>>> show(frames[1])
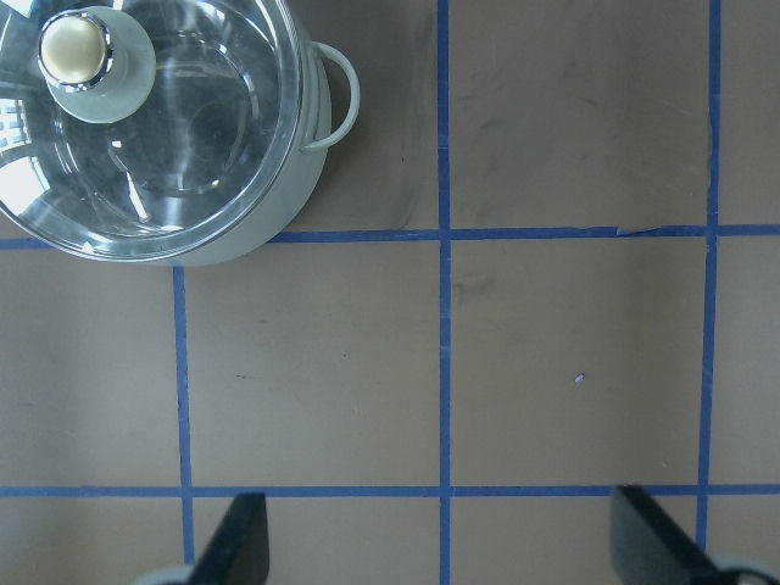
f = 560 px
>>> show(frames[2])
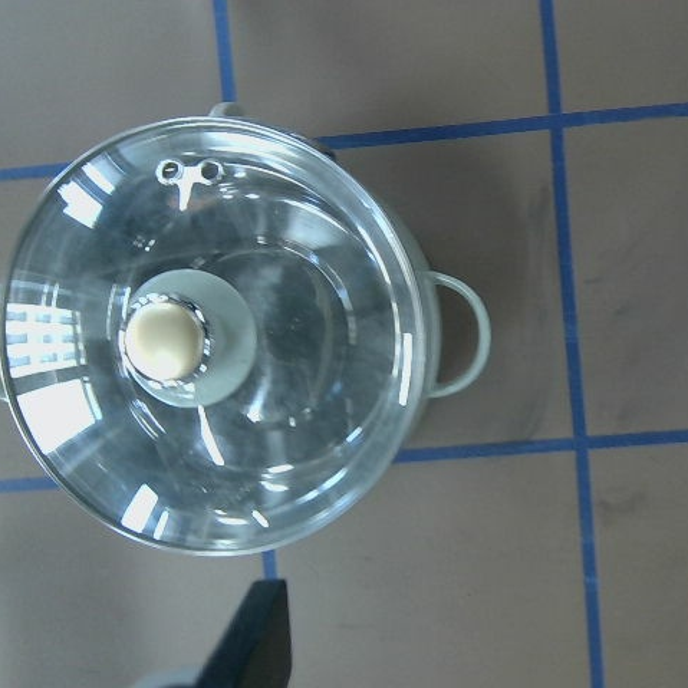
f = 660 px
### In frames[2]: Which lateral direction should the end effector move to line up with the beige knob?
left

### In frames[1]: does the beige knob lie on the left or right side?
left

